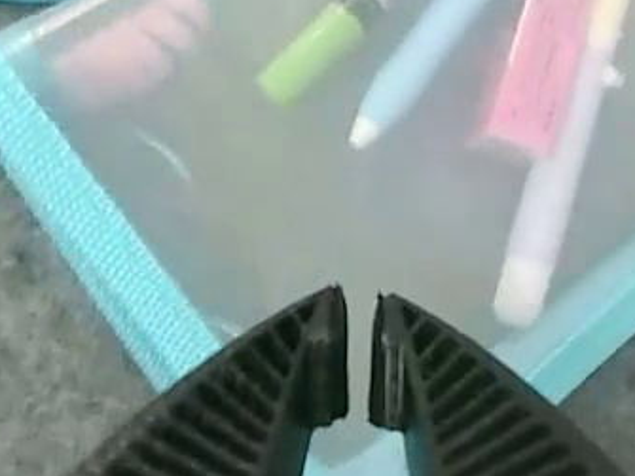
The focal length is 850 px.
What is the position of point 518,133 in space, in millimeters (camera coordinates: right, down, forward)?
(48, -25, 201)

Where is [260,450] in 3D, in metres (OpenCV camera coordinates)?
(-0.006, 0.024, 0.100)

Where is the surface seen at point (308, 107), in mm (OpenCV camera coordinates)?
(-2, -30, 193)

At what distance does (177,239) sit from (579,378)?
0.097 metres

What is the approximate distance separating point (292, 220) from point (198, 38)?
0.150 feet

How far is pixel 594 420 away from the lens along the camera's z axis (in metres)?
0.199

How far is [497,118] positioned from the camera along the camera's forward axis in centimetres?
19.9

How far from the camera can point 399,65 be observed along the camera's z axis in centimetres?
19.6

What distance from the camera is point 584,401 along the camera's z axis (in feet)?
0.655

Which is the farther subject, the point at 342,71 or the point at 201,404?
the point at 342,71

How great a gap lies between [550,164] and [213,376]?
0.401 ft

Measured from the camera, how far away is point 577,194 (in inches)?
8.11

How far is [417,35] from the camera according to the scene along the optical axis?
0.198m

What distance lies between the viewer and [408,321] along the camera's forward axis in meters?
0.124

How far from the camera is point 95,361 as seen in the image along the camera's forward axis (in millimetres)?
191

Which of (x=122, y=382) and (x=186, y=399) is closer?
(x=186, y=399)

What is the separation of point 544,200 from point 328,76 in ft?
0.199

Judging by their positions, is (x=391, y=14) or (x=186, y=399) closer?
(x=186, y=399)

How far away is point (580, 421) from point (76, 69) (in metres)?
0.139

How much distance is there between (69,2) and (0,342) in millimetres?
75

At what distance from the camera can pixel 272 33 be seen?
0.195 metres
